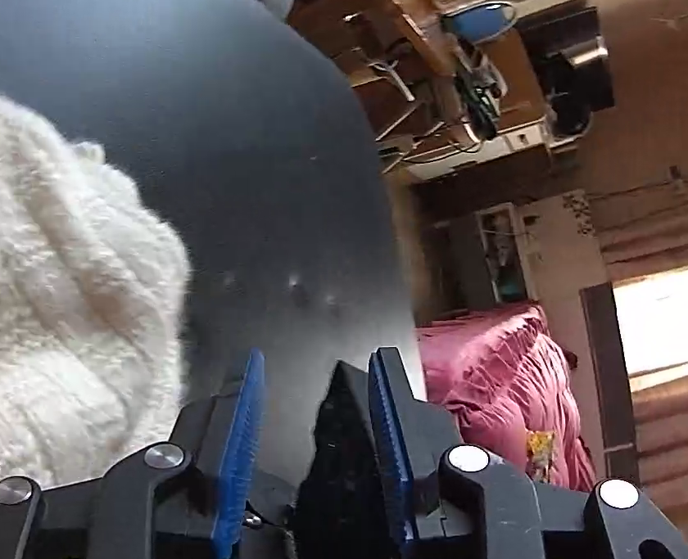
the surface at <681, 405> ↔ the surface at <548, 271> distance: 3.8ft.
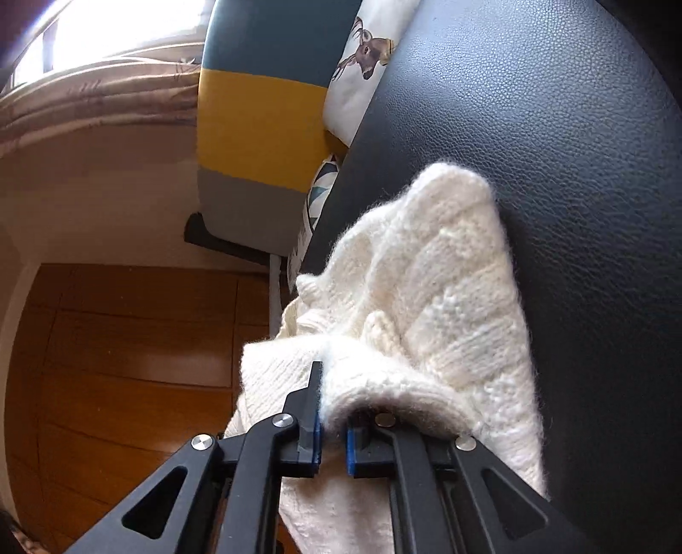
the surface at <455, 163> ↔ the surface at <333, 90> distance: 1.8ft.
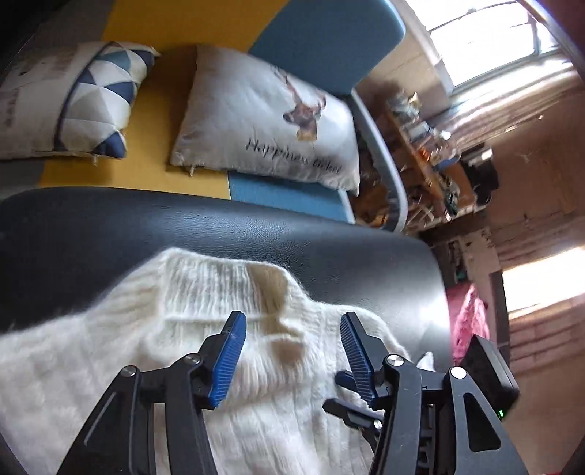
the surface at <191, 334> ↔ the surface at <263, 111> distance: 1.4ft.
